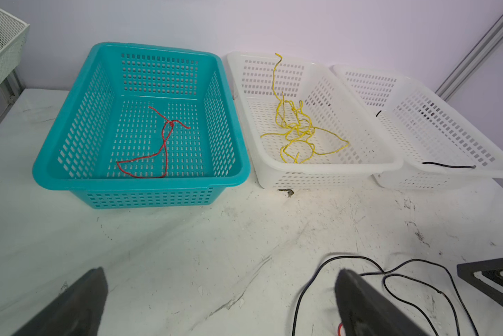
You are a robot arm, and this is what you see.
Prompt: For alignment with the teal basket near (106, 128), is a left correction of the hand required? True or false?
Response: true

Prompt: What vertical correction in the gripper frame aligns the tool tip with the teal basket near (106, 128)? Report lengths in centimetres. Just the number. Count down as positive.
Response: 8.0

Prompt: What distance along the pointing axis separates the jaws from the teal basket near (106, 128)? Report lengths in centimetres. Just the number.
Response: 36.3

